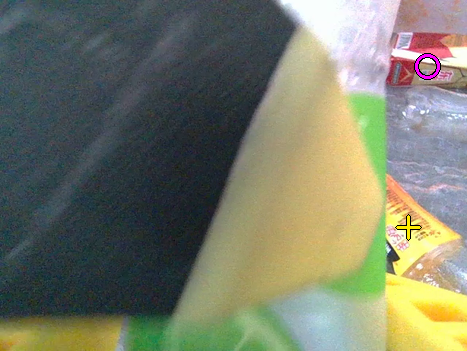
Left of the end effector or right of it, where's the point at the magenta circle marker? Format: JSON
{"answer": "right"}
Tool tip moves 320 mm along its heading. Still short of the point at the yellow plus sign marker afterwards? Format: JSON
{"answer": false}
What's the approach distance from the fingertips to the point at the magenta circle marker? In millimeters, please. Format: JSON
{"answer_mm": 353}
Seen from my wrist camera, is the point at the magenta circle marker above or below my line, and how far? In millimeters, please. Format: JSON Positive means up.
{"up_mm": 33}
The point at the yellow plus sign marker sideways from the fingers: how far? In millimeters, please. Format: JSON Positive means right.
{"right_mm": 150}
